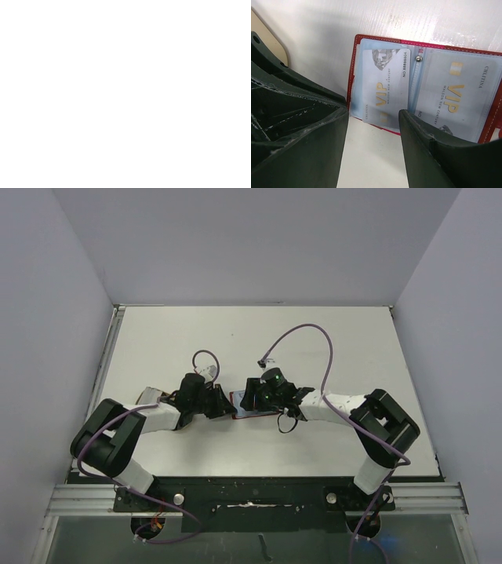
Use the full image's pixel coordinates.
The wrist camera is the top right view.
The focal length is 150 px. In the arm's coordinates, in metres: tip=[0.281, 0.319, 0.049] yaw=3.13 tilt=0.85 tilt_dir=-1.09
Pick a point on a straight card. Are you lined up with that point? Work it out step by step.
Straight card: pixel (457, 94)
Where the gripper would land, going straight down: (385, 107)
Offset right in the image ≈ 0.071 m
Offset up in the image ≈ 0.020 m
Image right, in the arm's axes = (cos(yaw), sin(yaw)) = (cos(3.13), sin(3.13)) = (-1.000, 0.012)
Image up, in the arm's axes = (-sin(yaw), cos(yaw)) = (-0.012, -1.000)
Move = offset right × image right + offset up × image up = 0.071 × (-1.000, 0.012) + 0.020 × (-0.012, -1.000) = (-0.071, -0.019) m
Goal = tip + move = (0.281, 0.319) + (-0.071, -0.019) = (0.210, 0.300) m
Distance to move = √((-0.071)² + (-0.019)²) = 0.073 m
Lined up (within 0.02 m)? 0.073 ≥ 0.02, so no
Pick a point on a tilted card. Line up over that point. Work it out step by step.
Tilted card: pixel (384, 86)
Where the gripper would land, going straight down: (385, 107)
Offset right in the image ≈ 0.000 m
Offset up in the image ≈ 0.024 m
Image right, in the arm's axes = (cos(yaw), sin(yaw)) = (cos(3.13), sin(3.13)) = (-1.000, 0.012)
Image up, in the arm's axes = (-sin(yaw), cos(yaw)) = (-0.012, -1.000)
Move = offset right × image right + offset up × image up = 0.000 × (-1.000, 0.012) + 0.024 × (-0.012, -1.000) = (0.000, -0.024) m
Goal = tip + move = (0.281, 0.319) + (0.000, -0.024) = (0.281, 0.295) m
Distance to move = √(0.000² + (-0.024)²) = 0.024 m
Lined up before the move (within 0.02 m)? 0.024 ≥ 0.02, so no
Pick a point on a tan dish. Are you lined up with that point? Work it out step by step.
Tan dish: pixel (268, 37)
Where the gripper would land, going straight down: (385, 107)
Offset right in the image ≈ -0.199 m
Offset up in the image ≈ 0.094 m
Image right, in the arm's axes = (cos(yaw), sin(yaw)) = (cos(3.13), sin(3.13)) = (-1.000, 0.012)
Image up, in the arm's axes = (-sin(yaw), cos(yaw)) = (-0.012, -1.000)
Move = offset right × image right + offset up × image up = -0.199 × (-1.000, 0.012) + 0.094 × (-0.012, -1.000) = (0.198, -0.096) m
Goal = tip + move = (0.281, 0.319) + (0.198, -0.096) = (0.479, 0.223) m
Distance to move = √(0.198² + (-0.096)²) = 0.220 m
Lined up (within 0.02 m)? 0.220 ≥ 0.02, so no
